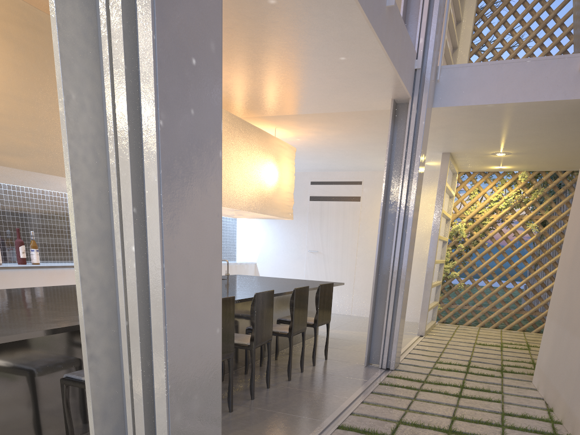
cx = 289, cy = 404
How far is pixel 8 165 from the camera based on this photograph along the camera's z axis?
1275mm

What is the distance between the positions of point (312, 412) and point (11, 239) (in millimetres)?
1983

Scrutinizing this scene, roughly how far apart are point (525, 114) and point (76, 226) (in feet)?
7.79

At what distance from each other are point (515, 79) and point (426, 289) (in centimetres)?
149

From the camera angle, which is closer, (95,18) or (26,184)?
(95,18)

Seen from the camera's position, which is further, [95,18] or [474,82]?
[474,82]

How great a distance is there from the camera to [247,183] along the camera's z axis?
96.0 inches

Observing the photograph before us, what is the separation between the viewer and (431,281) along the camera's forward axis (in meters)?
3.36

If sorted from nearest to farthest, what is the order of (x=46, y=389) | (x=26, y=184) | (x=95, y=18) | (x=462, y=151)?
(x=95, y=18), (x=46, y=389), (x=26, y=184), (x=462, y=151)

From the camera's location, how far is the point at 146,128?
567 mm

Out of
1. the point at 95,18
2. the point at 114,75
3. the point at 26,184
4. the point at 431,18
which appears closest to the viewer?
the point at 114,75

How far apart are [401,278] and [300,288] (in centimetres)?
55

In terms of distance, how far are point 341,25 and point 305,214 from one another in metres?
2.94

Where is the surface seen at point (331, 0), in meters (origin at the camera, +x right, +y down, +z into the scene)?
(0.11, -1.11, 1.28)

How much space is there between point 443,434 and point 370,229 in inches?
118

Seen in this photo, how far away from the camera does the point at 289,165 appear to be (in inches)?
112

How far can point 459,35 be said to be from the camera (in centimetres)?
345

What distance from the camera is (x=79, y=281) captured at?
26.7 inches

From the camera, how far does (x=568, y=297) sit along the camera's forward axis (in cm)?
191

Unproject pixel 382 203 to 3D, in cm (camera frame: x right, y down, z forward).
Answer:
(44, -96, 221)

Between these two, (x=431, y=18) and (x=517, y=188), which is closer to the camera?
(x=431, y=18)

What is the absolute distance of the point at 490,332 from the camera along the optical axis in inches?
151

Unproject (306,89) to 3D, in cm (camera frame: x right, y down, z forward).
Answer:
(7, -136, 201)
